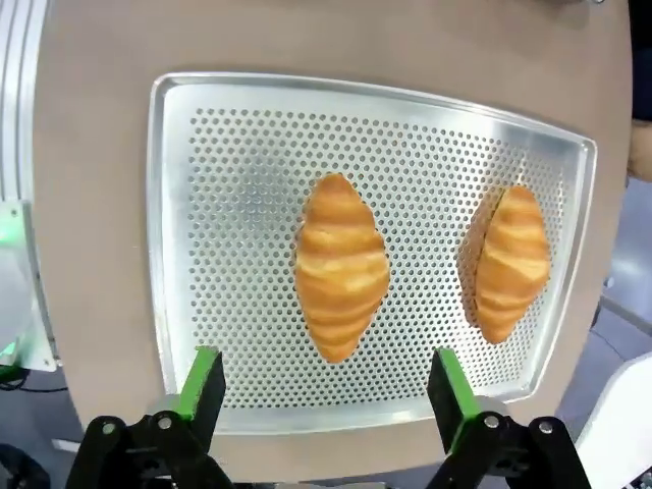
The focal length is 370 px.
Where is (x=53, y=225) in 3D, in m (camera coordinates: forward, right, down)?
(0.239, -0.220, -0.021)

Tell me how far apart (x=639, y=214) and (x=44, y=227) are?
232.2 cm

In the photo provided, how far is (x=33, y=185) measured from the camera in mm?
226

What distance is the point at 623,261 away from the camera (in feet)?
5.115

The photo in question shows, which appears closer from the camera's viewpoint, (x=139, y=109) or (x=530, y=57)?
(x=139, y=109)

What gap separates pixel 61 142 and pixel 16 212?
214 mm

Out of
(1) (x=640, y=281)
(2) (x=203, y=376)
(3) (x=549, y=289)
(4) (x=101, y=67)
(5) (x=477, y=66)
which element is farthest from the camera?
(1) (x=640, y=281)

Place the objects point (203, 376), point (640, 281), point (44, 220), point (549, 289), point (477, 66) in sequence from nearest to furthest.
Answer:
point (203, 376), point (44, 220), point (477, 66), point (549, 289), point (640, 281)

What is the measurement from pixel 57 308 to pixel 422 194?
326 mm

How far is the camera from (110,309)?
10.56 inches

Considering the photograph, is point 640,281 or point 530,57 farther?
point 640,281

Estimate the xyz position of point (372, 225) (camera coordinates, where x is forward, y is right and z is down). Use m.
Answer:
(0.257, 0.032, -0.018)

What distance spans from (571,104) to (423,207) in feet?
0.647

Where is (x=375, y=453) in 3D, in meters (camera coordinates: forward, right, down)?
(0.369, 0.054, 0.226)

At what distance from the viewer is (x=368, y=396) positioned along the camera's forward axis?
1.107 ft

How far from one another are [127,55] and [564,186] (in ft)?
1.326

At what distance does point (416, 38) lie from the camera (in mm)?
250

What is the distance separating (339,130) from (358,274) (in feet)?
0.347

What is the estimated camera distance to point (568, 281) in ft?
1.108

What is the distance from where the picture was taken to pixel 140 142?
238 millimetres

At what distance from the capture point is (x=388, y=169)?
0.910 feet

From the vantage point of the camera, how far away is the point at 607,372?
178.1 cm

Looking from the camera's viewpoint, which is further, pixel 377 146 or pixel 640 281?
pixel 640 281
